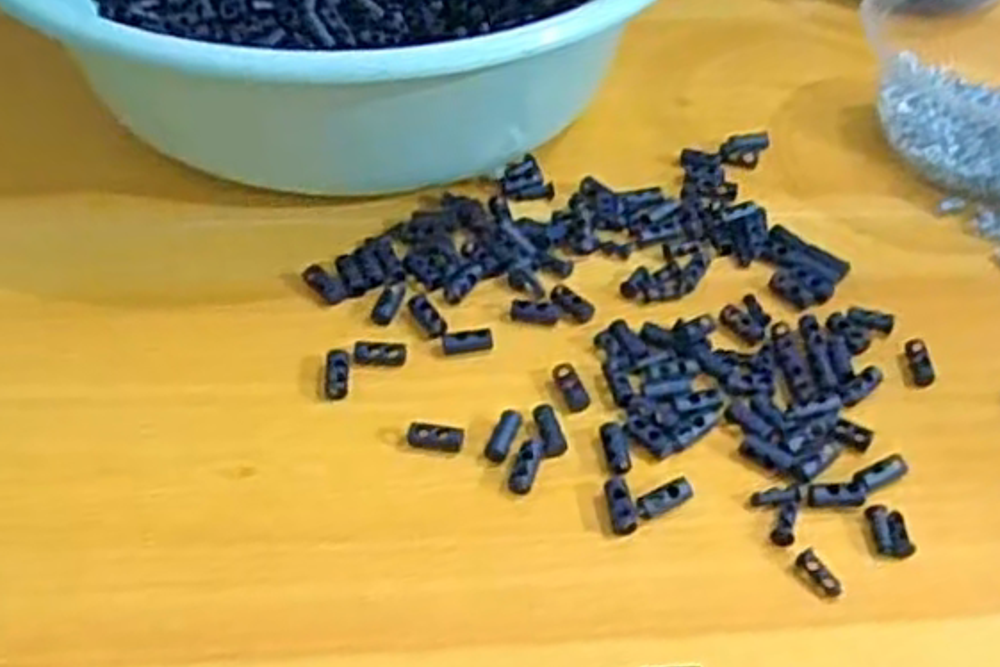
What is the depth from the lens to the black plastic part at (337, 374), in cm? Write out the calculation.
Edges: (339, 348), (334, 400)
Actual span across the view ≈ 1.8 cm
Span in pixels = √((339 − 334)² + (400 − 348)²) = 52 px
Focal length ≈ 1110 px
Depth = focal length × actual span / span in pixels = 1110 × 1.8 / 52 = 38.4 cm
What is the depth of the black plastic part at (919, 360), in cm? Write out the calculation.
Edges: (910, 339), (926, 387)
Actual span across the view ≈ 1.9 cm
Span in pixels = √((926 − 910)² + (387 − 339)²) = 51 px
Depth = focal length × actual span / span in pixels = 1110 × 1.9 / 51 = 41.4 cm
